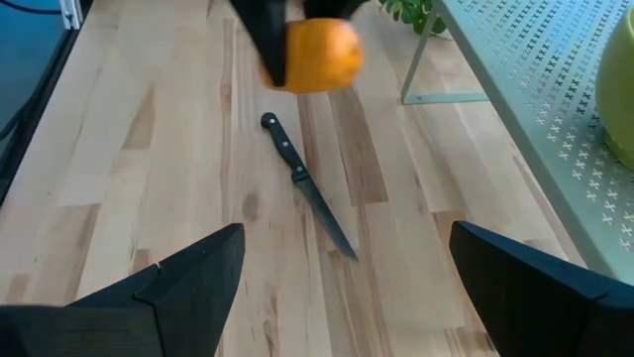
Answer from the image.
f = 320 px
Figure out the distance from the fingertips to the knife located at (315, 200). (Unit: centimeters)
That's about 24.2cm.

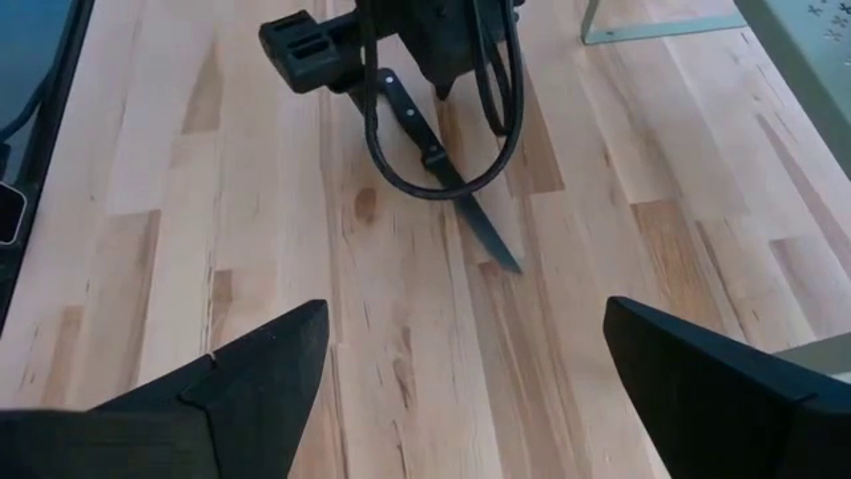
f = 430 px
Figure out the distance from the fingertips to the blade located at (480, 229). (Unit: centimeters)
That's about 20.9cm.

